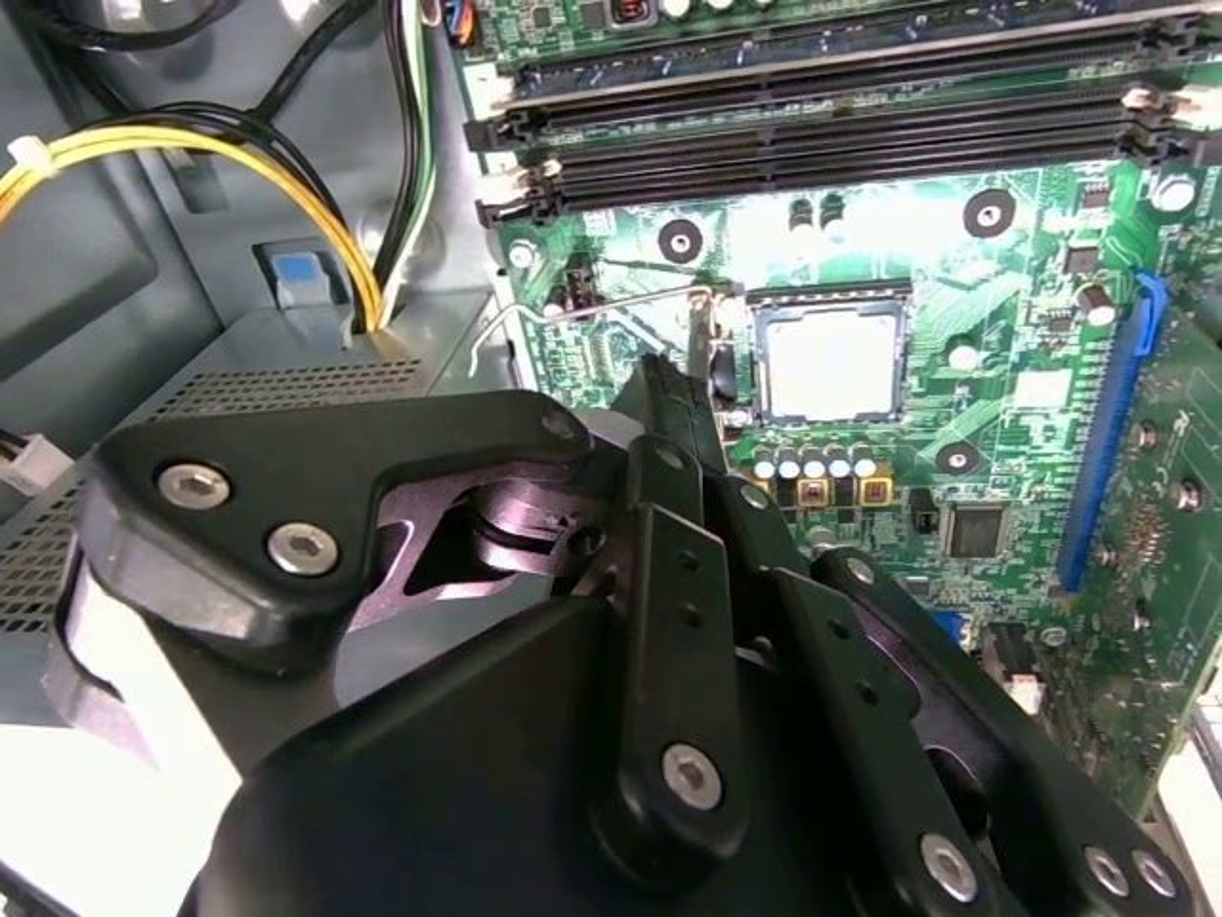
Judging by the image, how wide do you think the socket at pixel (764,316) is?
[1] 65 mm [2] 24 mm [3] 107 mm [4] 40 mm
[4] 40 mm
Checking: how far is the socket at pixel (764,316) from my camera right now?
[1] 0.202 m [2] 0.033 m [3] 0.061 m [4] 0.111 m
[1] 0.202 m
